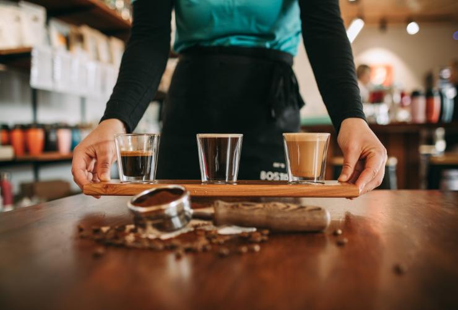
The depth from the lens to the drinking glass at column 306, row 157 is 0.847 m.
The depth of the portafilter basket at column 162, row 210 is 0.684 m.
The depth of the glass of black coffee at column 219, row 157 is 0.837 m.
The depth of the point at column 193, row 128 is 1.107 m.
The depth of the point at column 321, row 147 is 0.838 m.
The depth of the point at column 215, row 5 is 1.074 m.
